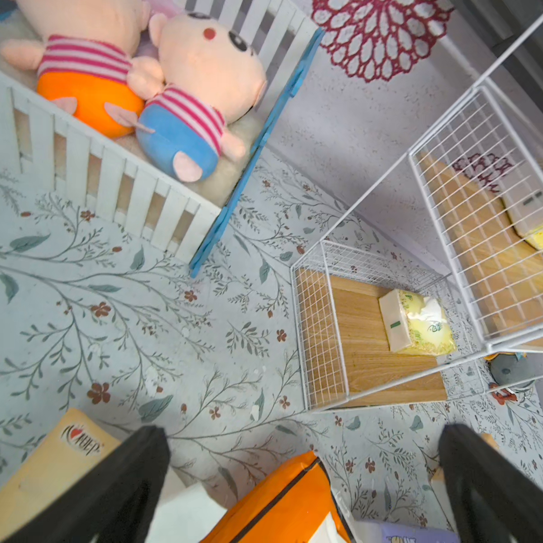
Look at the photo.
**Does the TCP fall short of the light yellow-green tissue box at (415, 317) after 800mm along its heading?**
No

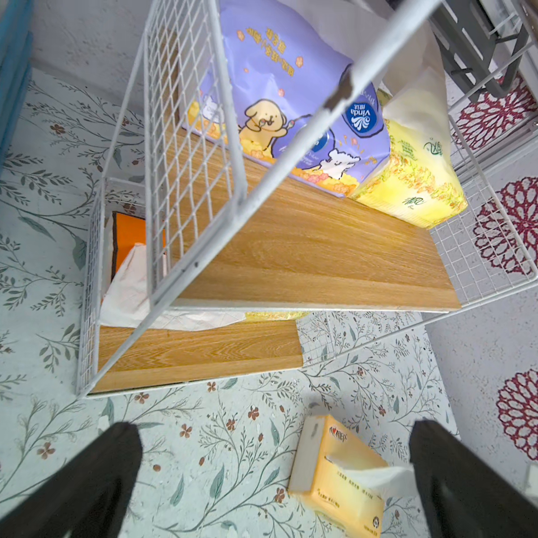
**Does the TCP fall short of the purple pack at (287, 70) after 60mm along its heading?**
Yes

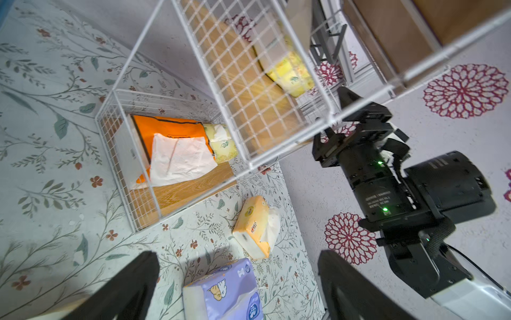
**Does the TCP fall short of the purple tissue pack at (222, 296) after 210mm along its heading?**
No

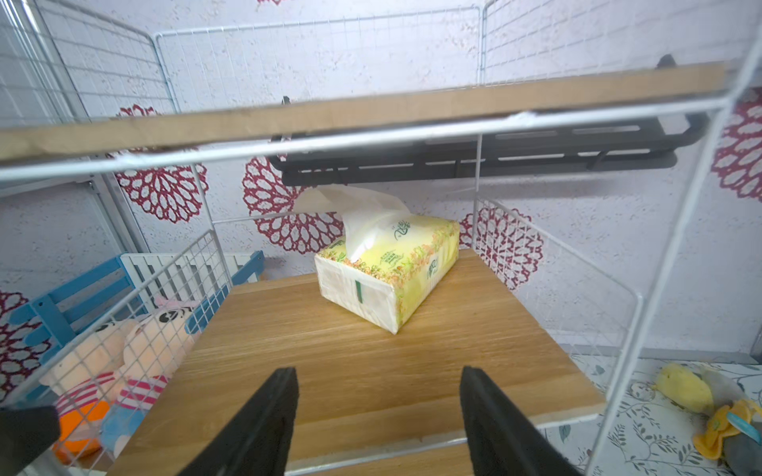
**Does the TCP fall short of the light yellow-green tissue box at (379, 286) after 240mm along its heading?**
No

